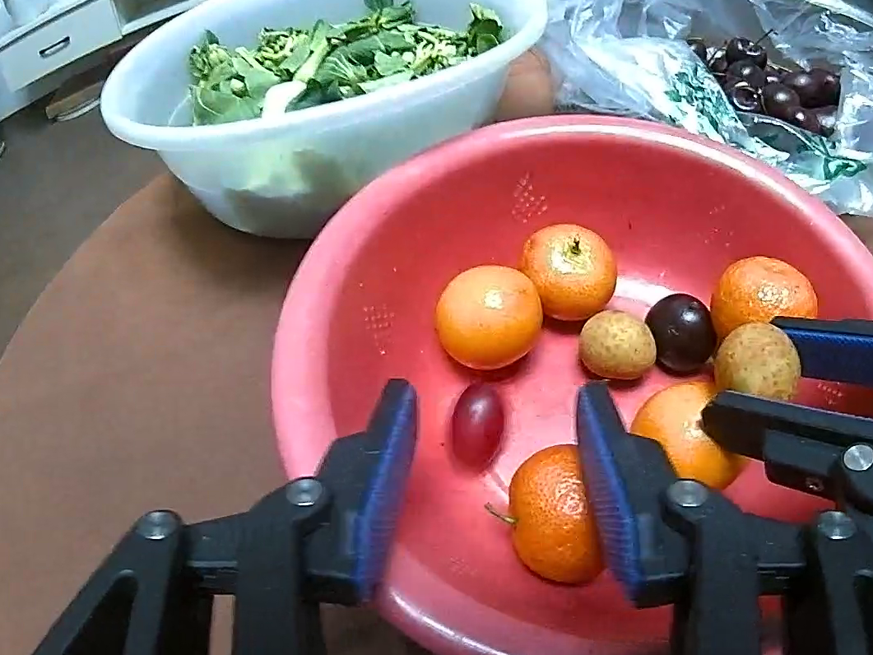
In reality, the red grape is 1.9 centimeters wide.
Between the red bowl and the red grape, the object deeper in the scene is the red bowl.
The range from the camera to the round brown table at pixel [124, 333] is 21.8 centimeters.
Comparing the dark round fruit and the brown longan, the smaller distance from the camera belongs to the brown longan.
